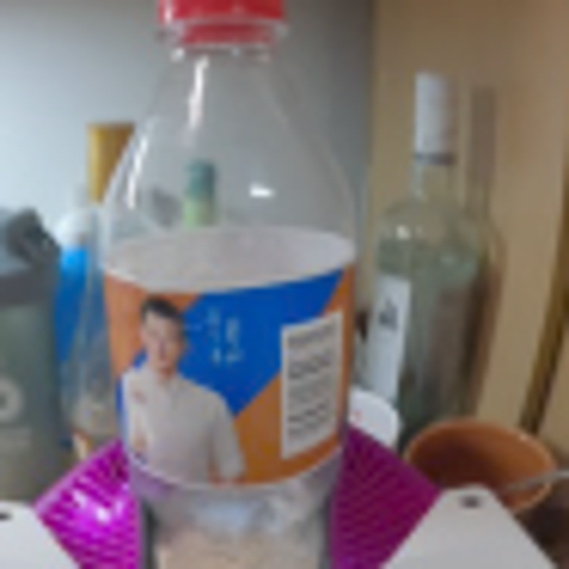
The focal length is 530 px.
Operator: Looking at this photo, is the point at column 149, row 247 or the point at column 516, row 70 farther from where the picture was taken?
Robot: The point at column 516, row 70
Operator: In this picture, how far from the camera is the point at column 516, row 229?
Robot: 13.7 in
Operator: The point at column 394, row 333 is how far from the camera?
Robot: 14.8 in
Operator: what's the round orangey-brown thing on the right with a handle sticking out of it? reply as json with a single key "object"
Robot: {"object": "bowl"}
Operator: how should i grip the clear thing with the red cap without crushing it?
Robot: gently, around its labelled middle
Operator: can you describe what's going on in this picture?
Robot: a clear plastic bottle with a red cap and an orange and blue label showing a person in a white shirt stands in front, with something shiny purple around its lower part. behind it are a glass bottle with a white top, a brownish bowl and some other blurry containers. two pale gripper fingers poke in at the bottom corners.
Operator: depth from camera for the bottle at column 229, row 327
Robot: 3.3 in
